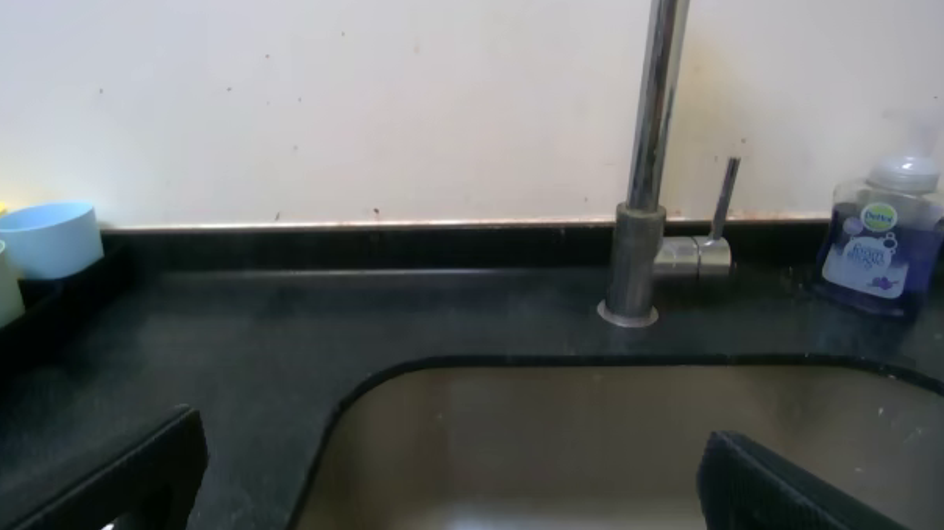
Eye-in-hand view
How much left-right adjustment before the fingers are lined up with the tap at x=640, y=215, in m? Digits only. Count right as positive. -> 0.136
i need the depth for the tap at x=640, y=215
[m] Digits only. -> 0.383
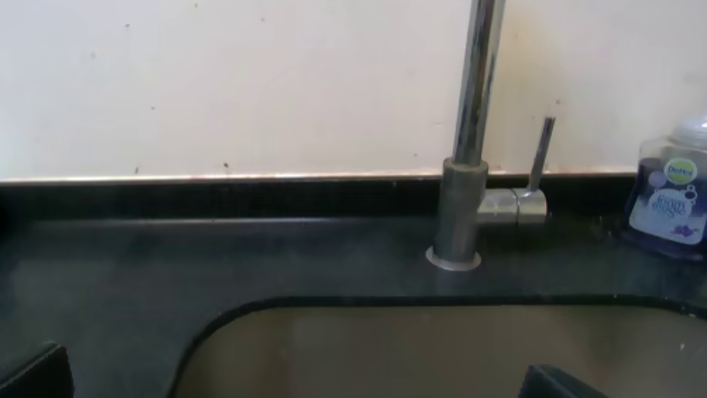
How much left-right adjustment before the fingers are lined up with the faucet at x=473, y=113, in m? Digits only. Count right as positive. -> 0.140
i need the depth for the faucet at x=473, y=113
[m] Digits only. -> 0.375
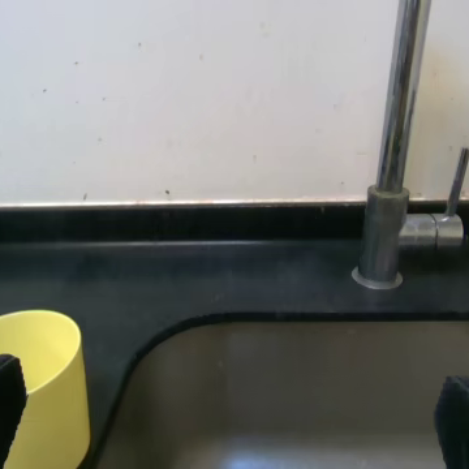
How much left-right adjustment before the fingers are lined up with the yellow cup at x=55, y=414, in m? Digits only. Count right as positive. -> -0.093
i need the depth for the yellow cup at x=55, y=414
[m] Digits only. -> 0.222
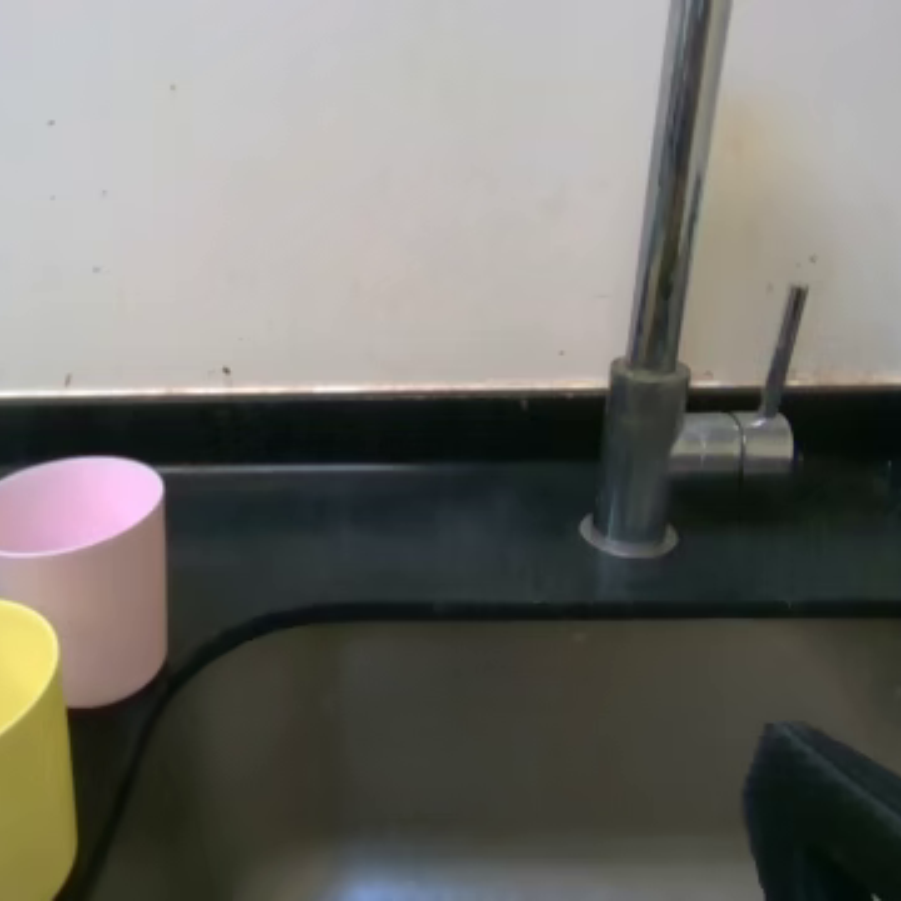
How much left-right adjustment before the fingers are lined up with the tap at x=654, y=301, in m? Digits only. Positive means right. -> 0.136
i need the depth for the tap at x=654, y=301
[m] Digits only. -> 0.380
